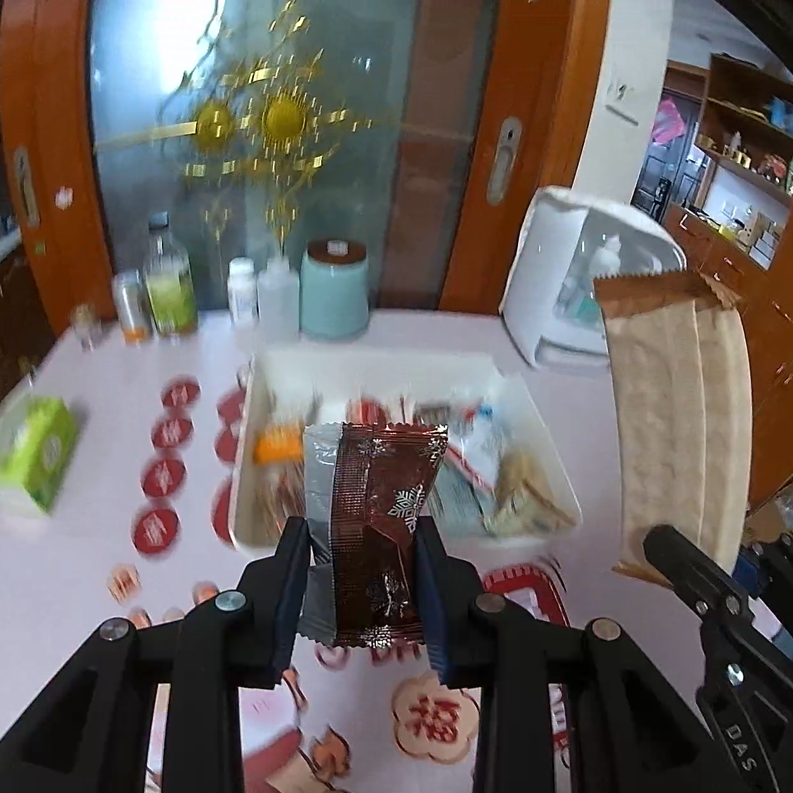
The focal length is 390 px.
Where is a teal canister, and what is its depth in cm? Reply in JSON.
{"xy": [333, 273], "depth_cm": 50.8}
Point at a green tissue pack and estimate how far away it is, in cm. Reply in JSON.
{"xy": [33, 433], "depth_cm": 33.9}
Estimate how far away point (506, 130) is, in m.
0.439
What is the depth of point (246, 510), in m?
0.327
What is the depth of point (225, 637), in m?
0.067
